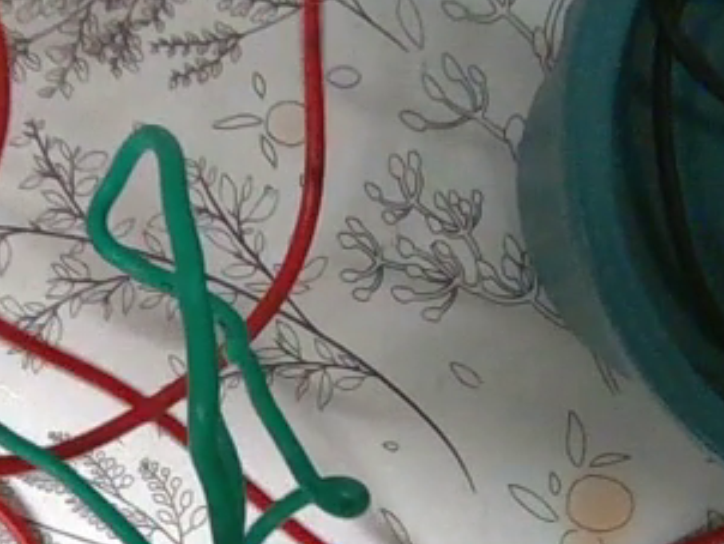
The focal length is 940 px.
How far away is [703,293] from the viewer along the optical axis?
0.18 metres

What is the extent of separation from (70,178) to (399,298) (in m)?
0.07

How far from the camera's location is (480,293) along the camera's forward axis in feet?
0.60

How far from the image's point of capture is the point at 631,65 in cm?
18.4

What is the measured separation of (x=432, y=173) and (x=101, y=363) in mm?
73

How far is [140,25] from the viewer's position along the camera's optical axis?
0.18 m

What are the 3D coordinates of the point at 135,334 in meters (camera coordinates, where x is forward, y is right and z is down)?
(0.176, -0.043, 0.012)

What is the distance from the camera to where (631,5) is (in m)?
0.12

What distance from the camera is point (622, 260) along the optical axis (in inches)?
4.72

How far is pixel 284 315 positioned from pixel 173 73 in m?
0.05

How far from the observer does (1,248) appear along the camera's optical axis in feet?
0.57

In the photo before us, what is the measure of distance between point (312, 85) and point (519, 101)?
0.04 metres

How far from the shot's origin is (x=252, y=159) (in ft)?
0.59

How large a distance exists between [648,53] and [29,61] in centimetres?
11.8

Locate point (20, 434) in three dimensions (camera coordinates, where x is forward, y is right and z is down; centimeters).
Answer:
(17.3, -6.5, 3.1)

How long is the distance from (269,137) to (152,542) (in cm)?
8.1

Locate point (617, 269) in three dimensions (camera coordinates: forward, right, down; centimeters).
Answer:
(12.0, 3.1, 0.0)

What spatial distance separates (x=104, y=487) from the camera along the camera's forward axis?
174 millimetres
